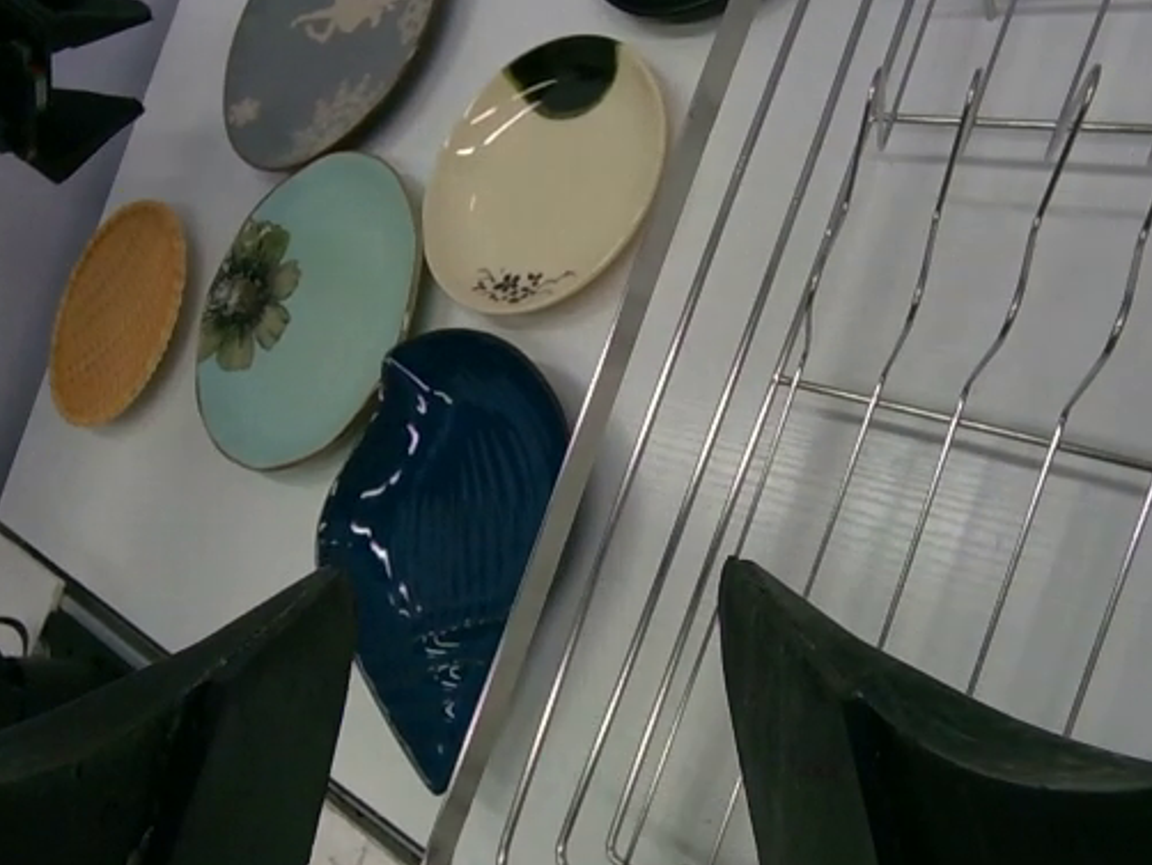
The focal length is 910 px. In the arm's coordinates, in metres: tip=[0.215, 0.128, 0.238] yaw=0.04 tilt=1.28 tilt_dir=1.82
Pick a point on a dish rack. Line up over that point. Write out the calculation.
Dish rack: pixel (981, 393)
Spot straight below the gripper: (912, 678)
Gap right in the picture: about 0.038 m
Gap up in the picture: about 0.096 m
Picture right, in the arm's axes = (cos(yaw), sin(yaw)) = (cos(0.04), sin(0.04)) = (0.999, 0.040)
Picture up, in the arm's axes = (-sin(yaw), cos(yaw)) = (-0.040, 0.999)
Move = gap right * picture right + gap up * picture up = 0.038 * (0.999, 0.040) + 0.096 * (-0.040, 0.999) = (0.034, 0.097) m
New position = tip + move = (0.215, 0.128) + (0.034, 0.097) = (0.249, 0.225) m
Length of the move = sqrt(0.034^2 + 0.097^2) = 0.103 m
Lined up already (within 0.02 m)? 0.103 >= 0.02, so no
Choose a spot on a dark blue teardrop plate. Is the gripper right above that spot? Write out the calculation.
Dark blue teardrop plate: pixel (439, 496)
Spot straight below the gripper: (912, 678)
Gap right in the picture: about -0.203 m
Gap up in the picture: about 0.097 m
Picture right, in the arm's axes = (cos(yaw), sin(yaw)) = (cos(0.04), sin(0.04)) = (0.999, 0.040)
Picture up, in the arm's axes = (-sin(yaw), cos(yaw)) = (-0.040, 0.999)
Move = gap right * picture right + gap up * picture up = -0.203 * (0.999, 0.040) + 0.097 * (-0.040, 0.999) = (-0.207, 0.089) m
New position = tip + move = (0.215, 0.128) + (-0.207, 0.089) = (0.008, 0.217) m
Length of the move = sqrt((-0.207)^2 + 0.089^2) = 0.225 m
Lined up (within 0.02 m)? 0.225 >= 0.02, so no
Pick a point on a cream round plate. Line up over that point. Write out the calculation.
Cream round plate: pixel (547, 175)
Spot straight below the gripper: (912, 678)
Gap right in the picture: about -0.147 m
Gap up in the picture: about 0.263 m
Picture right, in the arm's axes = (cos(yaw), sin(yaw)) = (cos(0.04), sin(0.04)) = (0.999, 0.040)
Picture up, in the arm's axes = (-sin(yaw), cos(yaw)) = (-0.040, 0.999)
Move = gap right * picture right + gap up * picture up = -0.147 * (0.999, 0.040) + 0.263 * (-0.040, 0.999) = (-0.157, 0.257) m
New position = tip + move = (0.215, 0.128) + (-0.157, 0.257) = (0.058, 0.385) m
Length of the move = sqrt((-0.157)^2 + 0.257^2) = 0.301 m
Lined up already (within 0.02 m)? 0.301 >= 0.02, so no
